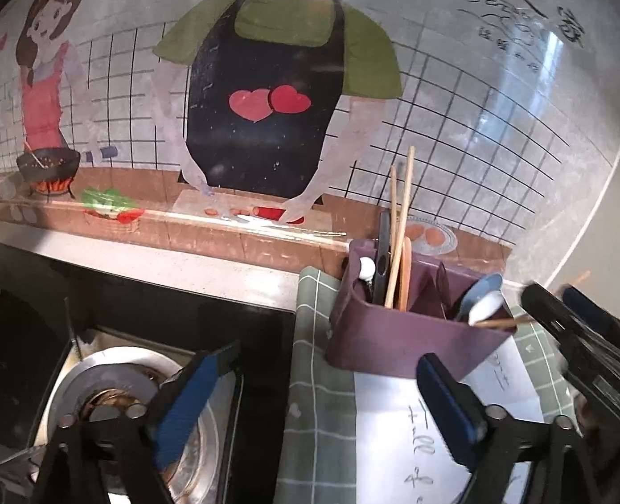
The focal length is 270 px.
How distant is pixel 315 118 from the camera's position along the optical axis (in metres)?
0.266

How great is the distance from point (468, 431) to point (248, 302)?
0.281m

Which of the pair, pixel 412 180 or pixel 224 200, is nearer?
pixel 412 180

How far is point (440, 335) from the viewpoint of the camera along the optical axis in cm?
22.0

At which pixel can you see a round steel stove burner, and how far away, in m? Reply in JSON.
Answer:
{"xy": [104, 399], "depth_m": 0.159}

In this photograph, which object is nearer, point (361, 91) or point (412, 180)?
point (361, 91)

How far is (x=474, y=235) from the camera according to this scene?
1.103ft

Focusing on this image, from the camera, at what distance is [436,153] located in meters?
0.277

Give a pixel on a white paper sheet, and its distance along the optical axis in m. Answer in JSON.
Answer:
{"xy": [403, 443], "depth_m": 0.208}

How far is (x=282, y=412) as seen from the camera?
8.54 inches

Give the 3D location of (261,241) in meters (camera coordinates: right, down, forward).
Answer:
(-0.062, -0.014, 0.349)

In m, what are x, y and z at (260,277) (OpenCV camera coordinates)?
(-0.065, 0.033, 0.353)

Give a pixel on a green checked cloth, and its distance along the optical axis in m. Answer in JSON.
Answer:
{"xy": [318, 421], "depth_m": 0.205}

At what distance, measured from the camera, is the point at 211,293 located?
1.036ft

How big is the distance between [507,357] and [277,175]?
41.6 centimetres

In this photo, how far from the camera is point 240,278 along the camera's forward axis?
345 millimetres

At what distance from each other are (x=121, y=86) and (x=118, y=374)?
0.321 meters

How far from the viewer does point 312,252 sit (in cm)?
35.6

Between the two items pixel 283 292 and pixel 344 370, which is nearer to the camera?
pixel 344 370

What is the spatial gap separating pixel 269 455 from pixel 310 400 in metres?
0.064
